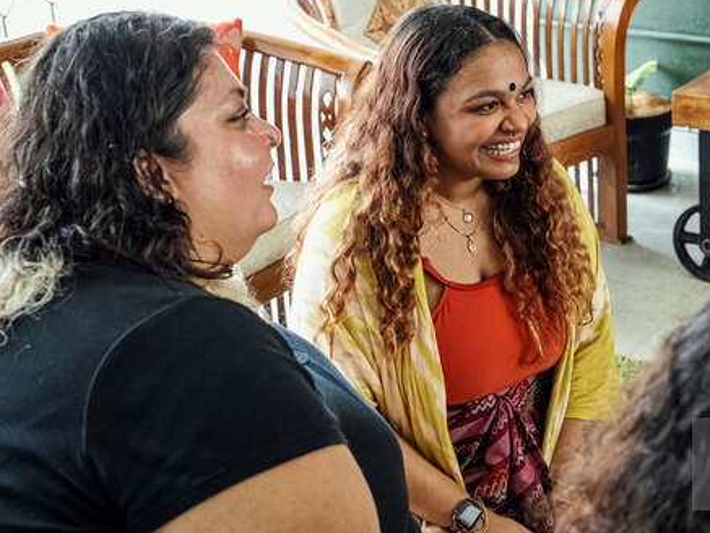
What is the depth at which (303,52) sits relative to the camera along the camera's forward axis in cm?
264

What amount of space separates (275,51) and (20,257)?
183 centimetres

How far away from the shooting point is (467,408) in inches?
61.8

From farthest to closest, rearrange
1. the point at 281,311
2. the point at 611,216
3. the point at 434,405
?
the point at 611,216 → the point at 281,311 → the point at 434,405

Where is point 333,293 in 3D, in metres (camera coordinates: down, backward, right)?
(0.04, -1.52, -0.03)

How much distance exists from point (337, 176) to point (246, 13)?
193 centimetres

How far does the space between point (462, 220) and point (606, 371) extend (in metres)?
0.36

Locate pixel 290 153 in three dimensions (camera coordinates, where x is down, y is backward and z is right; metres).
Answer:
(-0.30, -2.80, -0.17)

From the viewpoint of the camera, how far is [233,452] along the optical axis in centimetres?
85

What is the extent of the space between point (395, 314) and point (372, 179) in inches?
8.5

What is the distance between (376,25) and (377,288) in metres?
1.84

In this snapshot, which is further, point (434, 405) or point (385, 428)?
point (434, 405)

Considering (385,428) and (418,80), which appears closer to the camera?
(385,428)

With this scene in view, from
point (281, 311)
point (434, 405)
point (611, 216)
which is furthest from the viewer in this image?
point (611, 216)

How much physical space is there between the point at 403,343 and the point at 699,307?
846 mm

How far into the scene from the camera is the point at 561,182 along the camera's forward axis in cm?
171

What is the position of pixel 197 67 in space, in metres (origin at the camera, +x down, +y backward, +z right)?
(-0.20, -1.06, -0.16)

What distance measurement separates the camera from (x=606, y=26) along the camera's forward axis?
3040mm

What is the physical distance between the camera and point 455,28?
159 cm

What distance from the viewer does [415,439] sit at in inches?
61.1

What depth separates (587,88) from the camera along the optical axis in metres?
3.12

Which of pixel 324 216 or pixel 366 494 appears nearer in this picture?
pixel 366 494

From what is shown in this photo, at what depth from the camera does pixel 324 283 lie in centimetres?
154
